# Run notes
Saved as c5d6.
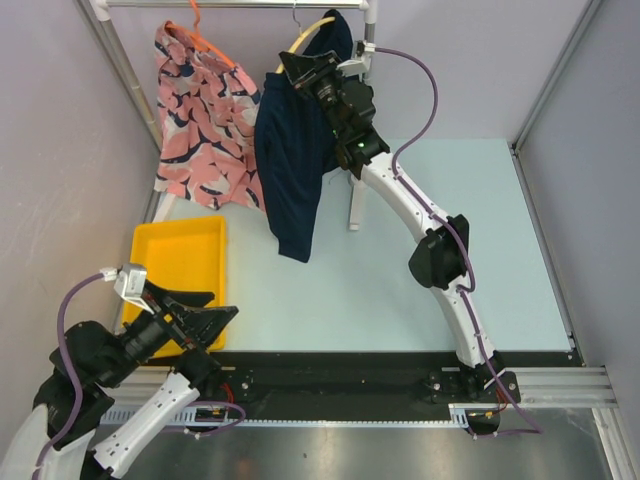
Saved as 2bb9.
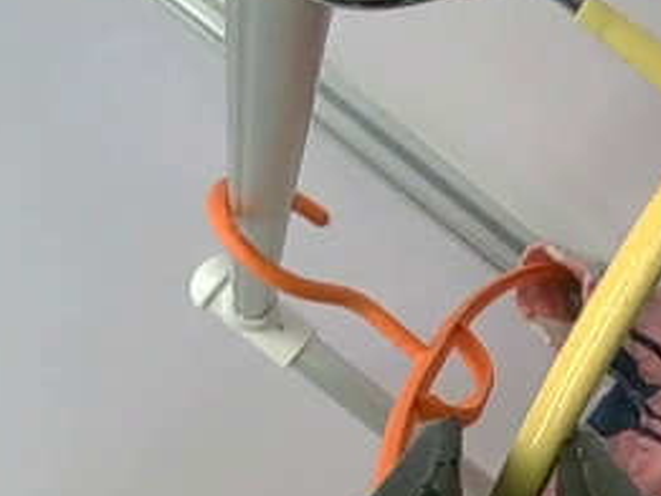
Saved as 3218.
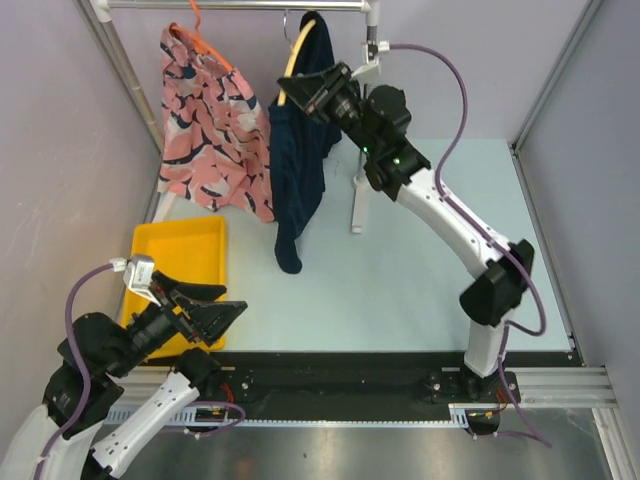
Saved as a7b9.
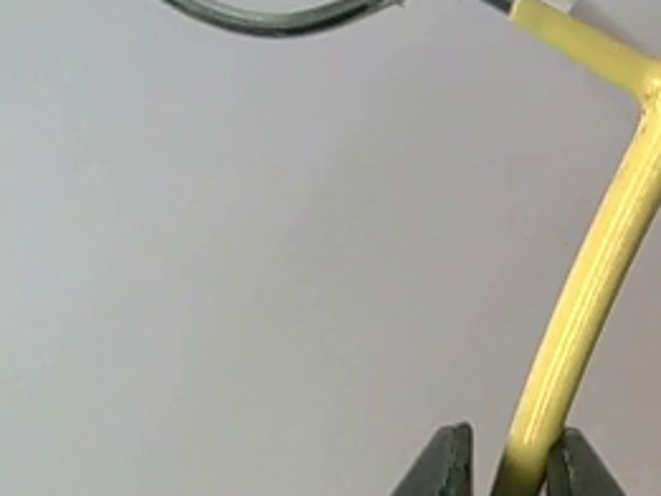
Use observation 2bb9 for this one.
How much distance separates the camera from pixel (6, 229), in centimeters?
64.3cm

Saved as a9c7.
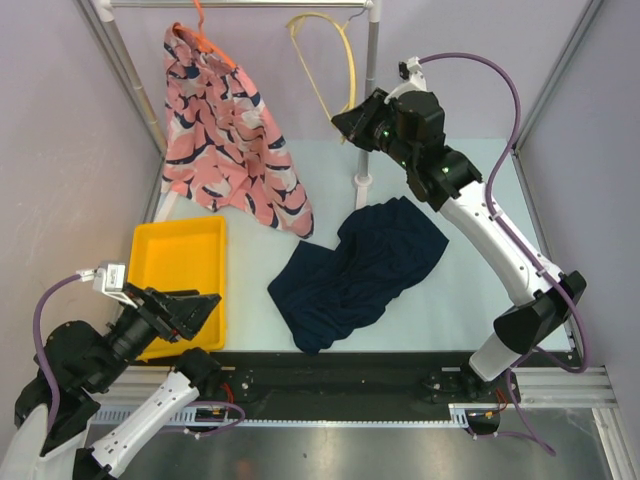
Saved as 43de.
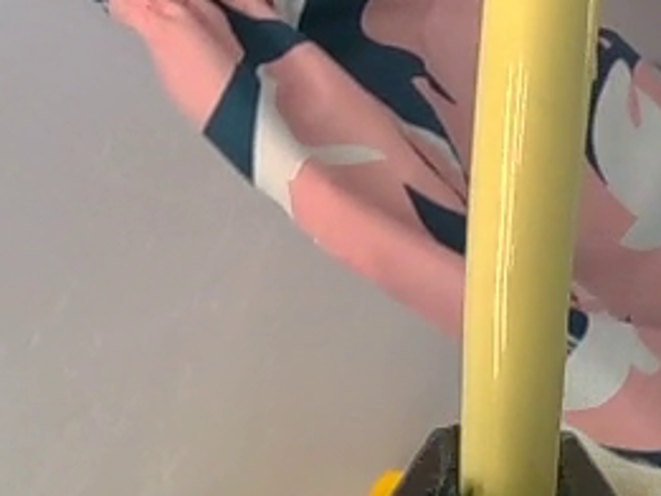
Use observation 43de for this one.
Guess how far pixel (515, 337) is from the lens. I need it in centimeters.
10.3cm

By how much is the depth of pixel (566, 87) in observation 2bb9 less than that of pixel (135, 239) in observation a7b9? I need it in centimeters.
13.0cm

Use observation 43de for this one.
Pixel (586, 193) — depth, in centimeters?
38.9cm

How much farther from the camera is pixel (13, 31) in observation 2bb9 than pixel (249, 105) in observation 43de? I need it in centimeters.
38.1cm

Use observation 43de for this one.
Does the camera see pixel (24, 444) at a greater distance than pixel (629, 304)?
yep

